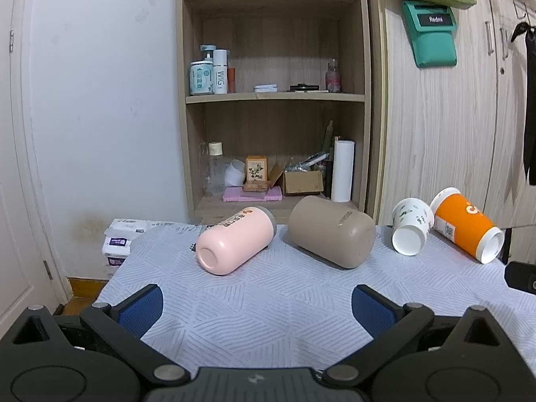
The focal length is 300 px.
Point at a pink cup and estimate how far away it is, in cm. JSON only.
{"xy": [231, 242], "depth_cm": 35.1}
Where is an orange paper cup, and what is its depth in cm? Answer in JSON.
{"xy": [460, 221], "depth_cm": 38.5}
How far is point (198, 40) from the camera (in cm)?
77.7
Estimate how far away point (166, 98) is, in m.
1.004
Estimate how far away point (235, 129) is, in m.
0.973
